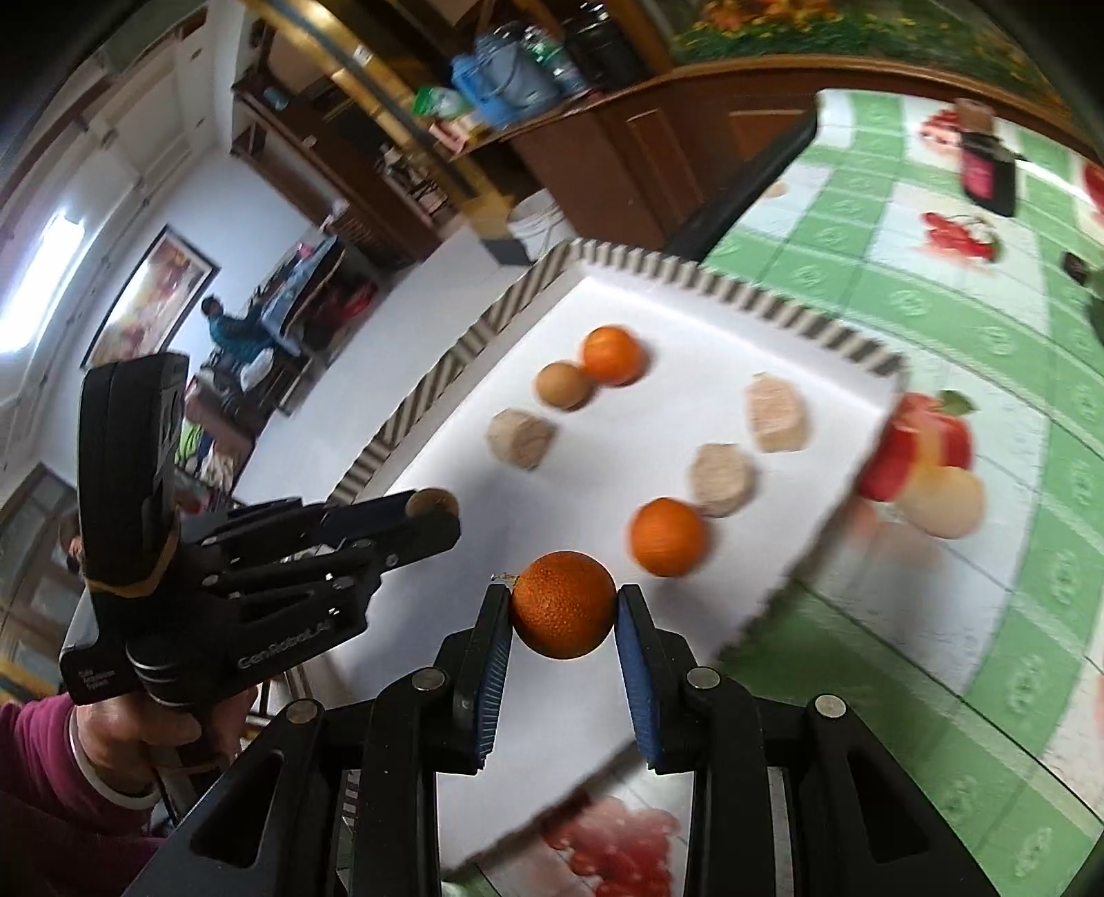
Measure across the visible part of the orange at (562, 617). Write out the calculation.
True size ≈ 3.1 cm
Opposite edges: (560, 660), (566, 550)
Apparent size = √((566 − 560)² + (660 − 550)²) = 110 px
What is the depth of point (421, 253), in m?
3.04
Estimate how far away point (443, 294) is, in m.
2.40
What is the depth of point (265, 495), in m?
2.66
